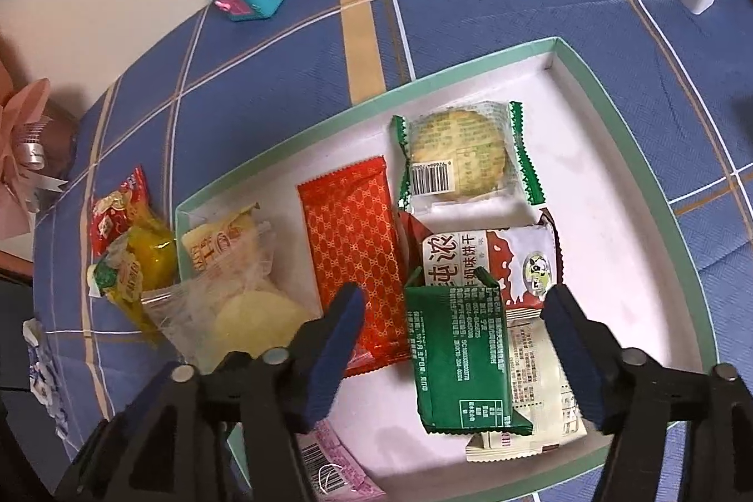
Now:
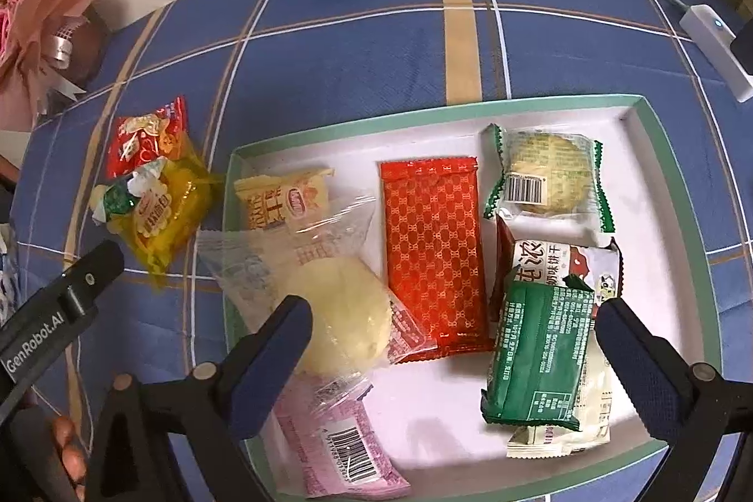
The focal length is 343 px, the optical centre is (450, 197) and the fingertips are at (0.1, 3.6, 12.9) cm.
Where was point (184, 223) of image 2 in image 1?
[157, 282]
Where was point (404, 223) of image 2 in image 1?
[323, 241]
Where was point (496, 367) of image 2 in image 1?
[416, 378]
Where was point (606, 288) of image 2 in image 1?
[538, 271]
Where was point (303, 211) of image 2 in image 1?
[230, 252]
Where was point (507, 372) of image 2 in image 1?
[424, 382]
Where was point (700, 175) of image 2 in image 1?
[660, 108]
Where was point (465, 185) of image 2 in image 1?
[374, 188]
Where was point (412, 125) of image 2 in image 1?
[320, 139]
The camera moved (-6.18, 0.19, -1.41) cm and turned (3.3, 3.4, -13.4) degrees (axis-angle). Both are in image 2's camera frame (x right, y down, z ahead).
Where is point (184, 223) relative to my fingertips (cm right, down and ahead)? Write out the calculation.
Match in image 1: (157, 282)
Lens distortion: too large to triangulate
Estimated depth: about 18.3 cm
Right of the camera: about -18.4 cm
Down from the camera: about 1.8 cm
From the fingertips = (right, down, depth) - fingertips = (-18.4, 1.8, 18.3) - (0.1, 3.6, 12.9) = (-18.5, -1.8, 5.4) cm
Between the fingers? no
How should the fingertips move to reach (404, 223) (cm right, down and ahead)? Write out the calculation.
Match in image 1: (323, 241)
Lens distortion: small
With the camera's turn undone = (323, 241) rotated by (-3.3, -3.4, 13.4) degrees = (289, 228)
Parallax in x = 289 - 404 = -115 px
Pixels from centre = 289 - 450 = -161 px
Depth = (focal length * move right - pixels from centre * move ahead) / parallax = (343 * (-6.18) - (-161) * (-1.41)) / (-115) = (-2119.74 - 227.01) / (-115) = -2346.75 / (-115) = 20.4 cm
Right of the camera = (x - centre x) * depth / focal length = (404 - 450) * 20.4 / 343 = -2.7 cm
Down from the camera = (y - centre y) * depth / focal length = (223 - 197) * 20.4 / 343 = 1.5 cm
From the fingertips = (right, down, depth) - fingertips = (-2.7, 1.5, 20.4) - (0.1, 3.6, 12.9) = (-2.8, -2.1, 7.5) cm
Between the fingers? no
